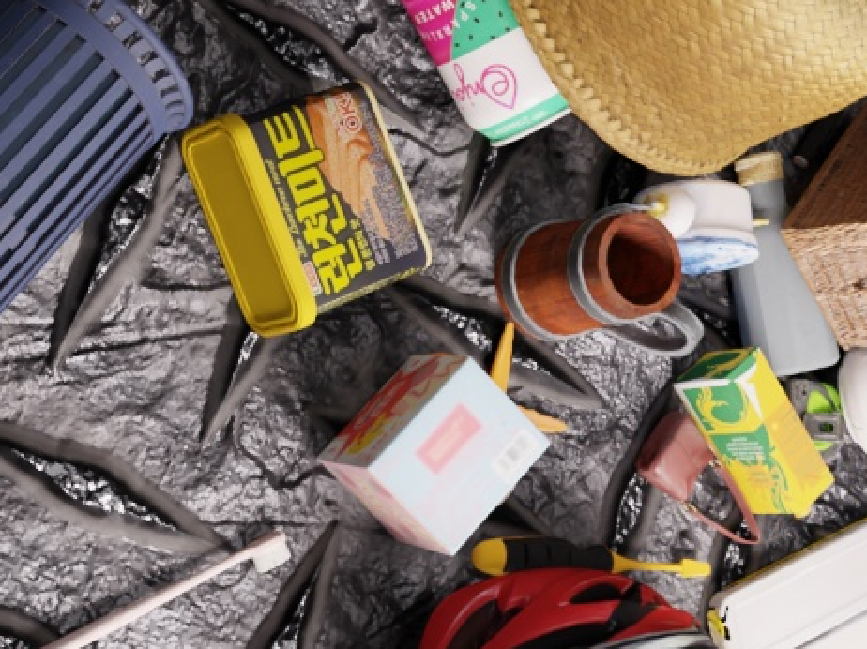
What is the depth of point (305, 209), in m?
1.000
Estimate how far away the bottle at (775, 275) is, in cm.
126.2
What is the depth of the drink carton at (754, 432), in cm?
122.6
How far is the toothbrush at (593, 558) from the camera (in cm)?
115.5
